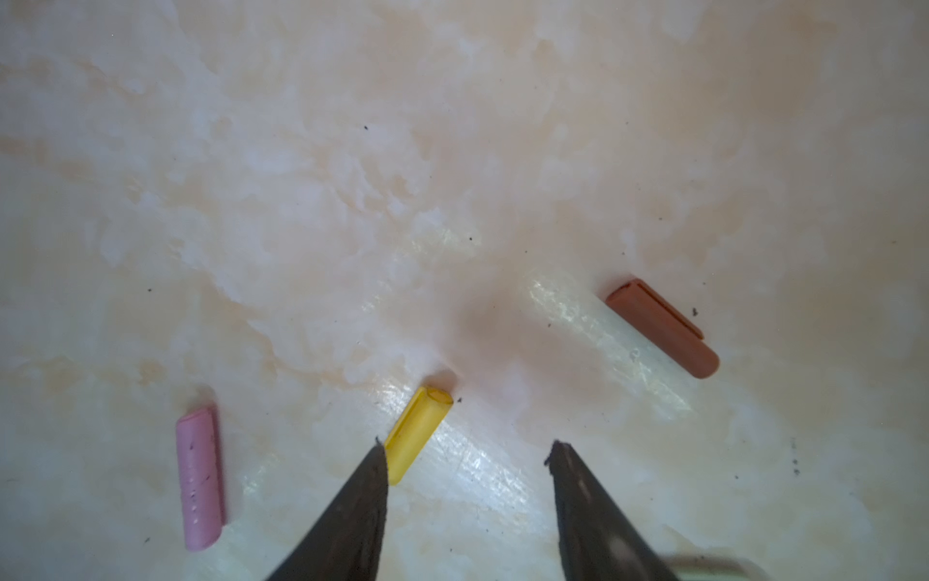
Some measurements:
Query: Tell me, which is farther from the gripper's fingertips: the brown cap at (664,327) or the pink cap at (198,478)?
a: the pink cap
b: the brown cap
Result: a
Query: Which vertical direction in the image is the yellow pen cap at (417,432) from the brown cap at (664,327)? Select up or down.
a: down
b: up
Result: a
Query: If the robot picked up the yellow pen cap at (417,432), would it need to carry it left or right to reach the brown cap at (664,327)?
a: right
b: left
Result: a
